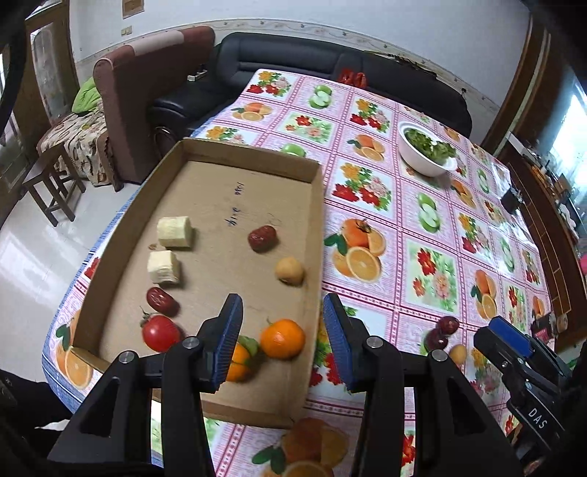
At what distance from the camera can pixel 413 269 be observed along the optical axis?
261mm

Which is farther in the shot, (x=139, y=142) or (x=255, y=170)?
(x=139, y=142)

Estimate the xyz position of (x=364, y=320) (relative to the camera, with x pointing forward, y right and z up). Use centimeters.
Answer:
(21.8, 8.7, -8.4)

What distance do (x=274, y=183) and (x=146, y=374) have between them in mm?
278

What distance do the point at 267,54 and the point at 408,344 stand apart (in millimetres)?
1611

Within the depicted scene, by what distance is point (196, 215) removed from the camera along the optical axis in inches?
10.09

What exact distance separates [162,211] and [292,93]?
39.8cm

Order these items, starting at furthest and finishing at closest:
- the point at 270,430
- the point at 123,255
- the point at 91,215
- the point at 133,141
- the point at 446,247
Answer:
1. the point at 91,215
2. the point at 133,141
3. the point at 446,247
4. the point at 123,255
5. the point at 270,430

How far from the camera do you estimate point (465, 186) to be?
0.404 metres

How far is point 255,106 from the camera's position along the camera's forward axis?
1.412 ft

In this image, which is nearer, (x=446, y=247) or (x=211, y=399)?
(x=211, y=399)

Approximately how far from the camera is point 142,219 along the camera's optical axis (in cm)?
23.2

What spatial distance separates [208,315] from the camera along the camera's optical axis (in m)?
0.196

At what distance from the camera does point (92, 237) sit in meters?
1.048

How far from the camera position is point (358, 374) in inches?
2.52

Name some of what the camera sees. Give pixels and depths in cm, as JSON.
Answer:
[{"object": "shallow brown cardboard tray", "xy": [206, 154], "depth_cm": 30.0}, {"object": "small tan round fruit", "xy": [290, 270], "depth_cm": 21.4}, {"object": "black leather sofa", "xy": [286, 59], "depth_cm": 110.4}, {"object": "smooth red tomato", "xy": [160, 332], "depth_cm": 15.5}, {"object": "glossy pink checked tablecloth", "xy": [433, 228], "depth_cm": 30.6}, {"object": "wrinkled dark red date", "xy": [161, 301], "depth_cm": 18.0}]

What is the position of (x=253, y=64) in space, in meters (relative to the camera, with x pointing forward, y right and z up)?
(1.152, -0.190, 1.160)

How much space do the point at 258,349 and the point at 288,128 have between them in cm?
37.6
